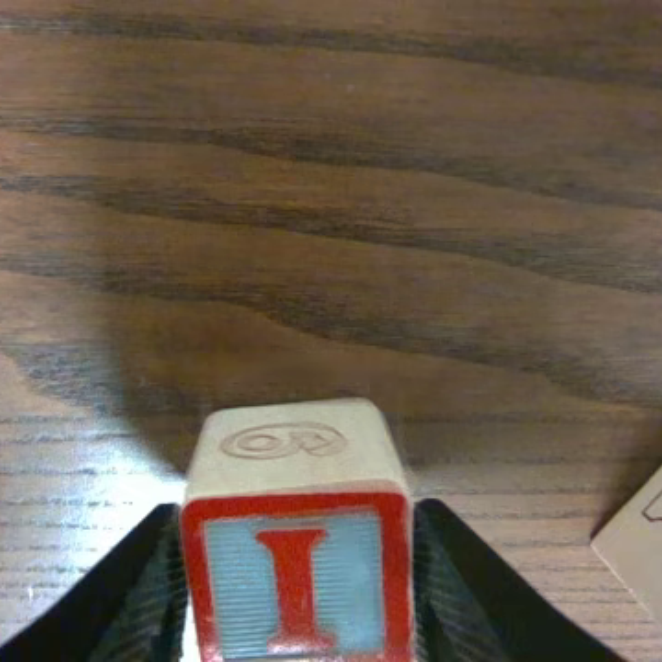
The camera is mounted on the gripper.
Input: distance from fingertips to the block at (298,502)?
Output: roughly 2.2 centimetres
